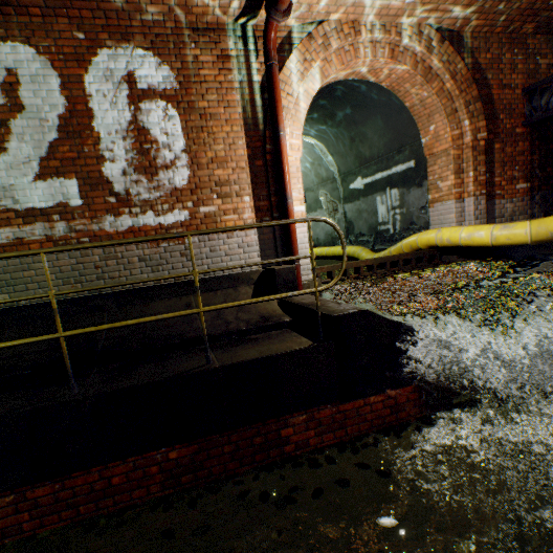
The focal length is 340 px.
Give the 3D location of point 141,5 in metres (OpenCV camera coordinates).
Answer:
(-1.85, -3.68, 4.71)

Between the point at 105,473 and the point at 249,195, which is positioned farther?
the point at 249,195

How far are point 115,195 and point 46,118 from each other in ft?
4.25

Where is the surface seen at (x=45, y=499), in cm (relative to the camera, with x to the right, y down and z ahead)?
(-211, 203, 280)

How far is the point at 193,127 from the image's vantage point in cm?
522

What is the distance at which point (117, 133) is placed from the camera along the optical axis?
4873mm

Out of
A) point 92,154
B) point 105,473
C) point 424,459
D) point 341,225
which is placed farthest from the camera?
point 341,225

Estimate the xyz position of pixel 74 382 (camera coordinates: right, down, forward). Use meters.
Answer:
(-1.85, 0.97, 2.90)

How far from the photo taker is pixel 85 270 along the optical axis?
4805mm

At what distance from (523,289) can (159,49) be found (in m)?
6.45

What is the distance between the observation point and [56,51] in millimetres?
4577

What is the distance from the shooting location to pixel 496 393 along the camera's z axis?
4498mm

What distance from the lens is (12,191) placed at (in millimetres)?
4461

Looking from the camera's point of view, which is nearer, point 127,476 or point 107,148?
point 127,476

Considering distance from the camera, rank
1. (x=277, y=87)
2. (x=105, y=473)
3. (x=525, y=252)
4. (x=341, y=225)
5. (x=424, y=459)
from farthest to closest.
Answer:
(x=341, y=225) → (x=525, y=252) → (x=277, y=87) → (x=424, y=459) → (x=105, y=473)

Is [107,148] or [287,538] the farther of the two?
[107,148]

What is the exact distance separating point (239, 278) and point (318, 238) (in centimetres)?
880

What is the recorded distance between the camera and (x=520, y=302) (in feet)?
17.0

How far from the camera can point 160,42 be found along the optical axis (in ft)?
16.4

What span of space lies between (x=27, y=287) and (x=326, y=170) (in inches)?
400

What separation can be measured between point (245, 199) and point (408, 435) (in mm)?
4106

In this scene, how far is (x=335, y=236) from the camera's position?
12.8m

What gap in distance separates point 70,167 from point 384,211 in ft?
26.6
